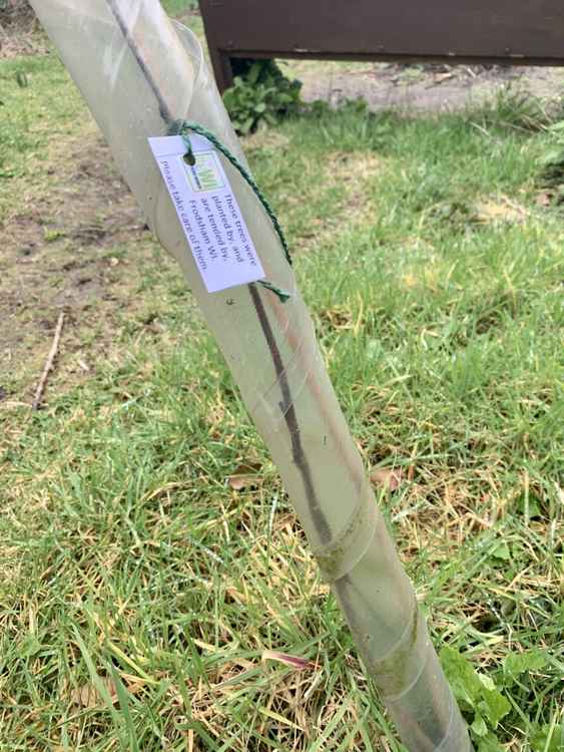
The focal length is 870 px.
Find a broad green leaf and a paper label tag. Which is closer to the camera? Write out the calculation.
Broad green leaf: pixel (461, 676), depth ≈ 70.7 cm
Paper label tag: pixel (207, 213), depth ≈ 45.1 cm
Comparison: 45.1 < 70.7
Closer to the camera: paper label tag
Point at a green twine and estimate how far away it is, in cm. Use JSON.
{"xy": [244, 174], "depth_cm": 46.5}
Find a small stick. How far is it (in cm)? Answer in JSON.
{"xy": [48, 363], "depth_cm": 123.8}
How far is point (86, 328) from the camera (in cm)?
133.0
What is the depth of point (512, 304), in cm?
118.0
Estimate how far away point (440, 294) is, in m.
1.210
